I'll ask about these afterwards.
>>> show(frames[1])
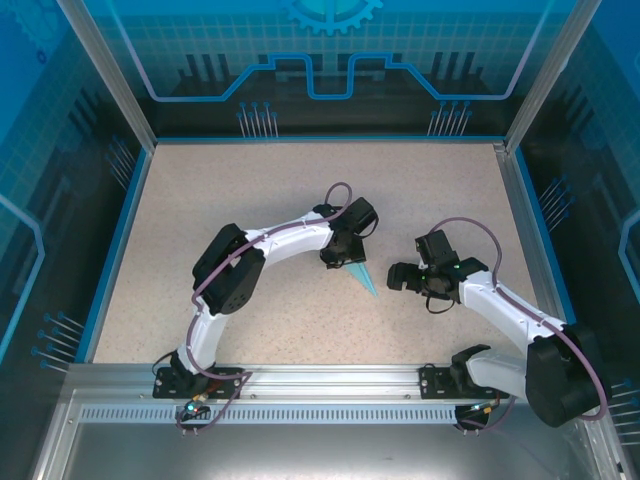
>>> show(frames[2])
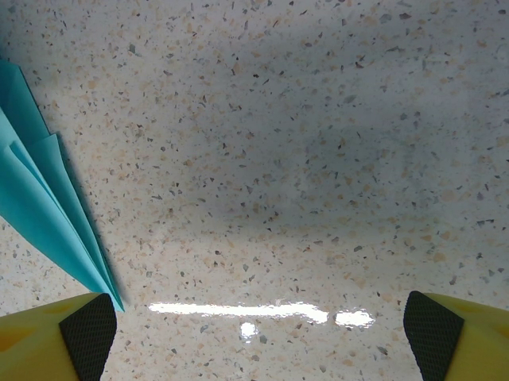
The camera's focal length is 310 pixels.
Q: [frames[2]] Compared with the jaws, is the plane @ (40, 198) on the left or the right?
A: Left.
